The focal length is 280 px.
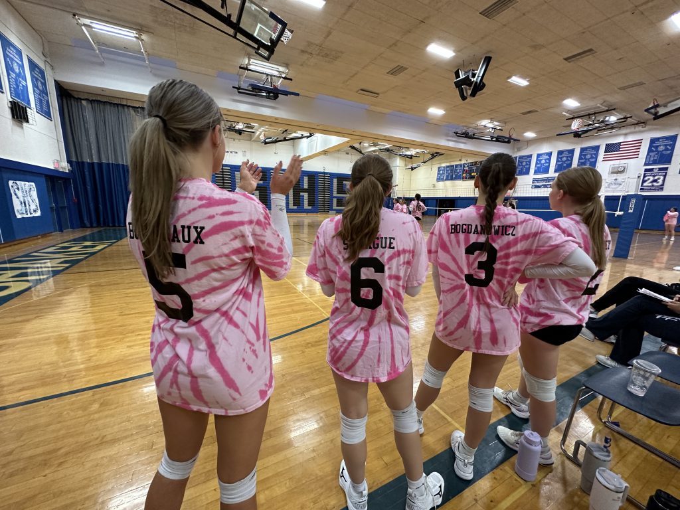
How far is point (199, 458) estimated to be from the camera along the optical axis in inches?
64.3

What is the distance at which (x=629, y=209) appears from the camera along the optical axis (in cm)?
702

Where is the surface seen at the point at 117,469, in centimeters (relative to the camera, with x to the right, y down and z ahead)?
(-123, 119, 155)

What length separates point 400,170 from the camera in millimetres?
24516

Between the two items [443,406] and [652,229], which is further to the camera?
[652,229]

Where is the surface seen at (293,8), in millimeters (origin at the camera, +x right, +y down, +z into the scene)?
(-902, -4821, 5469)

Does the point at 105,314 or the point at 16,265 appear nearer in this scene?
the point at 105,314

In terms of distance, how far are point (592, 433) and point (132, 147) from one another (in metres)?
2.92

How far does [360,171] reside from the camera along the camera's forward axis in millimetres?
1094

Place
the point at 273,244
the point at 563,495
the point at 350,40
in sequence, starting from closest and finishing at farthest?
1. the point at 273,244
2. the point at 563,495
3. the point at 350,40

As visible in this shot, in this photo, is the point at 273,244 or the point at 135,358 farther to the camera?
the point at 135,358

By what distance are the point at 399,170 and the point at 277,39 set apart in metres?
20.5

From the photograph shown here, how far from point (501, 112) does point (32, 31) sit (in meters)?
14.8

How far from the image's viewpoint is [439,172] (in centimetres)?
2184

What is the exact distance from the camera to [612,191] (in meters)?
13.7

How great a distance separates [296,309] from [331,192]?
732 inches

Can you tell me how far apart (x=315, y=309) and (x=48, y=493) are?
274cm

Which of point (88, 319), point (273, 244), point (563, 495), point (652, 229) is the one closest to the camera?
point (273, 244)

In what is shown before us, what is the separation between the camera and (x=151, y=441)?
174 cm

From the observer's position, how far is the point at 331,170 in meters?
21.7

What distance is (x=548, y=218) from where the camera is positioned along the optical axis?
14820mm

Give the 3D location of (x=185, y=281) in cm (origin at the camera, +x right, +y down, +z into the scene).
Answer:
(-43, 7, 77)

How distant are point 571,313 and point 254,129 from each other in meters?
16.9
